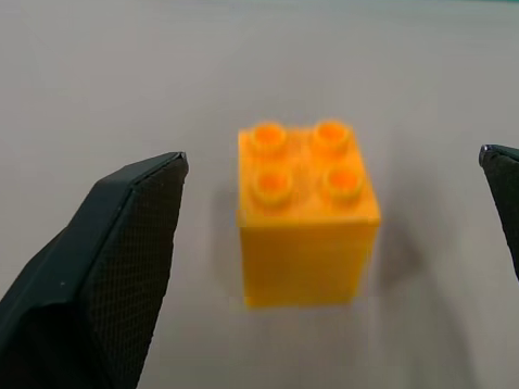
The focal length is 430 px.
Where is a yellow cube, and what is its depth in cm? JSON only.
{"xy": [309, 215], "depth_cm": 9.1}
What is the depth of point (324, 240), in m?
0.095
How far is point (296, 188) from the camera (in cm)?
9.7
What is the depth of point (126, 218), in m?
0.067
